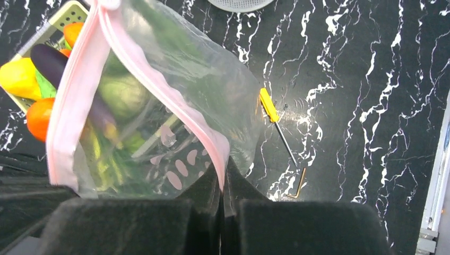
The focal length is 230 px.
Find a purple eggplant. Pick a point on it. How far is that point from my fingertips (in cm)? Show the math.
Where the fingertips would meet: pixel (213, 157), depth ~ 14.9 cm
Purple eggplant: pixel (49, 60), depth ~ 34.6 cm
Forward = object depth - fingertip depth = 34.6 - 14.9 = 19.7 cm
Right of the fingertips ~ -26.1 cm
Down from the fingertips ~ -12.3 cm
Total distance = sqrt(forward**2 + right**2 + down**2) = sqrt(19.7**2 + (-26.1)**2 + (-12.3)**2) = 34.9 cm
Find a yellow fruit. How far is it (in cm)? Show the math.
Location: (19, 84)
Opposite edges: (14, 61), (22, 96)
Size in pixels = sqrt((22 - 14)**2 + (96 - 61)**2) = 36 px
Real size ~ 6.0 cm
Distance = focal length * real size / size in pixels = 230 * 6.0 / 36 = 38.3 cm
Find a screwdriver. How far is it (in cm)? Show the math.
Location: (266, 100)
Opposite edges: (261, 89), (297, 166)
Size in pixels = sqrt((297 - 261)**2 + (166 - 89)**2) = 85 px
Real size ~ 16.5 cm
Distance = focal length * real size / size in pixels = 230 * 16.5 / 85 = 44.6 cm
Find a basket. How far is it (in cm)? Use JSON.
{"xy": [70, 13], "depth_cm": 42.1}
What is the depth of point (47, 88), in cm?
38.6
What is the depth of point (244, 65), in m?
0.462
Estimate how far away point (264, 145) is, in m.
0.452
